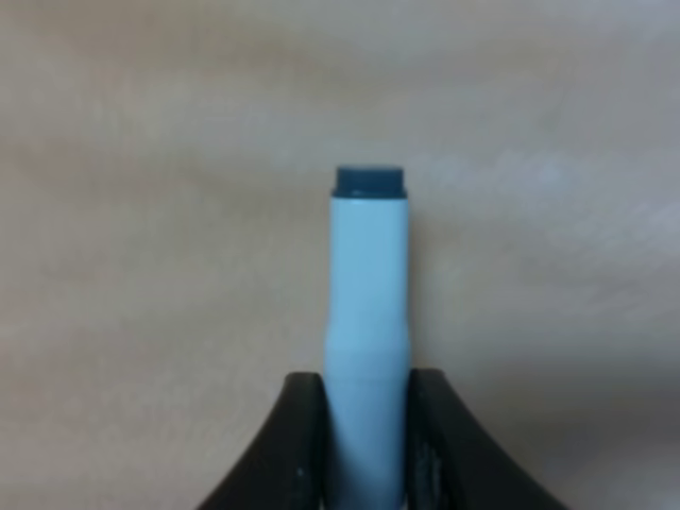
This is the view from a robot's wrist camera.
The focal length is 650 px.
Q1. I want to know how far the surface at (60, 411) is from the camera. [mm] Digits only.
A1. 161

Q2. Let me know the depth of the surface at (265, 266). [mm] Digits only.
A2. 154

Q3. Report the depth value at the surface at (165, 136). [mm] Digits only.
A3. 144

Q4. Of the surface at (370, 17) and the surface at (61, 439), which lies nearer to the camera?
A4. surface at (370, 17)

